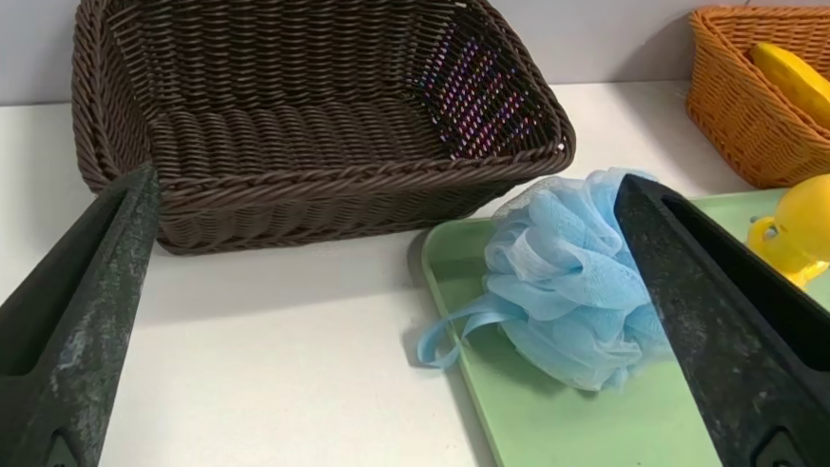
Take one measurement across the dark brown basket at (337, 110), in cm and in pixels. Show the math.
Real size ≈ 29.6 cm
Edges: (74, 125), (546, 84)
Size in pixels = √((546 − 74)² + (125 − 84)²) = 474 px
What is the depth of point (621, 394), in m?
0.377
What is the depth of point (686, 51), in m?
0.603
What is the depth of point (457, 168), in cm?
35.4
